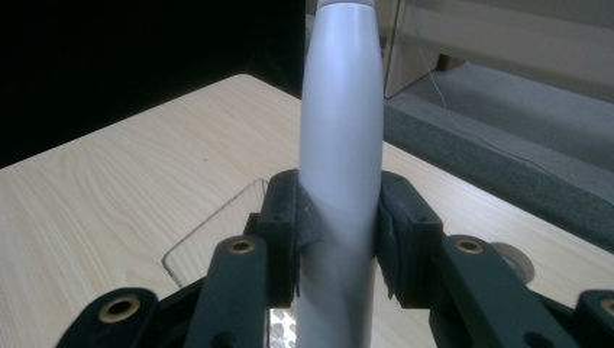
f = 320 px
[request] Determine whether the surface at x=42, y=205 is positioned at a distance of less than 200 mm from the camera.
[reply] No
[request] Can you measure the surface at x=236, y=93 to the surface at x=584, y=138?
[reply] About 1939 mm
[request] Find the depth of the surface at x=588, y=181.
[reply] About 1425 mm
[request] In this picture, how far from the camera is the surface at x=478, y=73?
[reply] About 2196 mm
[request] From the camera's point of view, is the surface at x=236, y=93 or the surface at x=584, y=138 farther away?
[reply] The surface at x=584, y=138
